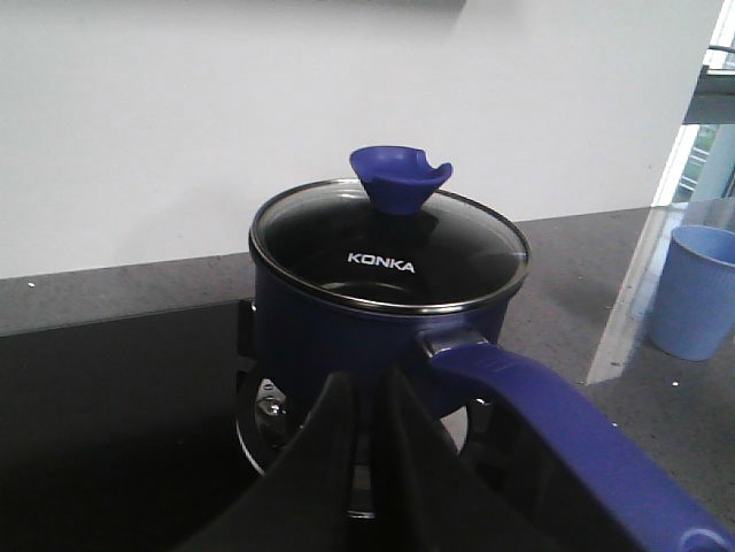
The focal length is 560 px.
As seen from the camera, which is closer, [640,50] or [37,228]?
[37,228]

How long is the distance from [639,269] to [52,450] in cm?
60.1

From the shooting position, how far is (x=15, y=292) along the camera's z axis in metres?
0.501

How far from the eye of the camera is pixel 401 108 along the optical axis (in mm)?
602

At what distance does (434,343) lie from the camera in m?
0.279

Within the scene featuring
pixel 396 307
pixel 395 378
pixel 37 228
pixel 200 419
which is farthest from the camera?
pixel 37 228

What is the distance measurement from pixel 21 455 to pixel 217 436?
0.117 metres

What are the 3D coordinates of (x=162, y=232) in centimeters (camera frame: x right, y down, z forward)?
(-20.1, -2.0, 55.5)

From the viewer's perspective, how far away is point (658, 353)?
516mm

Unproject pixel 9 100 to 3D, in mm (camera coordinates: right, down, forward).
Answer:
(-284, -121, 453)

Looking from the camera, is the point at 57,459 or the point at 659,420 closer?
the point at 57,459

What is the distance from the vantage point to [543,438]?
0.197 metres

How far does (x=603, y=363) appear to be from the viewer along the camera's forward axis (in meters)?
0.495

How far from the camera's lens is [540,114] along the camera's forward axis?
0.683 metres

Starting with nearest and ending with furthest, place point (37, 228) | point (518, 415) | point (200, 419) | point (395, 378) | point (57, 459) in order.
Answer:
point (395, 378), point (518, 415), point (57, 459), point (200, 419), point (37, 228)

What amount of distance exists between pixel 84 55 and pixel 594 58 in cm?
54.7

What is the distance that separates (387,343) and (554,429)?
10.5cm

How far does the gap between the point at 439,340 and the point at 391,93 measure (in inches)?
14.72

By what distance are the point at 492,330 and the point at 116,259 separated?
15.49 inches

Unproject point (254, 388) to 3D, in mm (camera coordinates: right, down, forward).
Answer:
(-83, 98, 414)

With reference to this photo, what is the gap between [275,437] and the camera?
14.78 inches

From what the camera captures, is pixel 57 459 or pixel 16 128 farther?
pixel 16 128

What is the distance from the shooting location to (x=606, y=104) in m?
0.719
